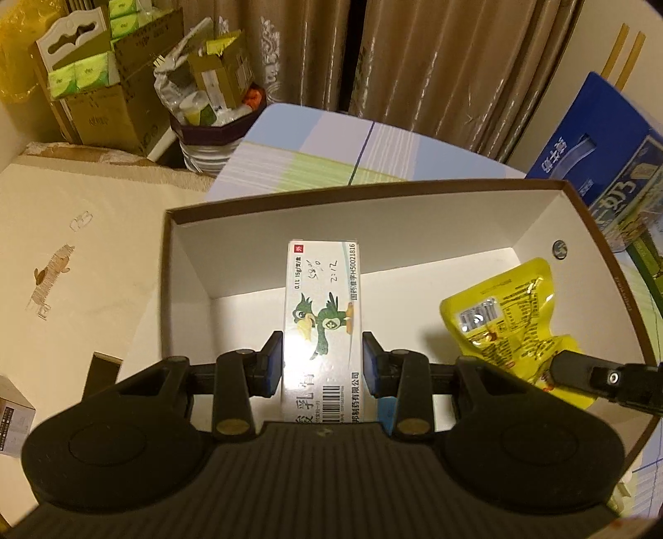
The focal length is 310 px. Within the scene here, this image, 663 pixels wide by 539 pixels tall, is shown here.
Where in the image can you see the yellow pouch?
[506, 319]

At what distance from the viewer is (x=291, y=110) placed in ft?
1.196

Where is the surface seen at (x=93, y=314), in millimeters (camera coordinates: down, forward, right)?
(64, 468, -454)

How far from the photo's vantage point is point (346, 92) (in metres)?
0.861

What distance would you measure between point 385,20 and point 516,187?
0.761 meters

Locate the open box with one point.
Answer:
[182,265]

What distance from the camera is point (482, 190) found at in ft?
0.641

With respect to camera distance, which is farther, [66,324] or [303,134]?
[66,324]

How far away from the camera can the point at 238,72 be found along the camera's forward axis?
0.621 metres

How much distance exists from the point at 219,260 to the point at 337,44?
0.814 metres

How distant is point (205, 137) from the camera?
69.0 centimetres

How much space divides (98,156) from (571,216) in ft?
3.351

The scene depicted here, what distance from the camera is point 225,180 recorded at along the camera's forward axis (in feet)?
0.958

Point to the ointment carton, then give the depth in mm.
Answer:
(323, 307), 133 mm

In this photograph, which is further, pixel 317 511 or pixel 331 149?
pixel 331 149

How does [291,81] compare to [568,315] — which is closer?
[568,315]

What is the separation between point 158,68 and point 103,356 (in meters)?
0.648

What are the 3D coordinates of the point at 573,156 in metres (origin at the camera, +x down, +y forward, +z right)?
(-0.116, 0.214, 0.226)

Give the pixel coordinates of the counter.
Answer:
(332,162)

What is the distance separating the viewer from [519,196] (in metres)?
0.214

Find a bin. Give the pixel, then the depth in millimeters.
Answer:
(211, 137), 687 millimeters

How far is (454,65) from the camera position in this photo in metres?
0.797

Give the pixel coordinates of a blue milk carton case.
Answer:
(601, 158)
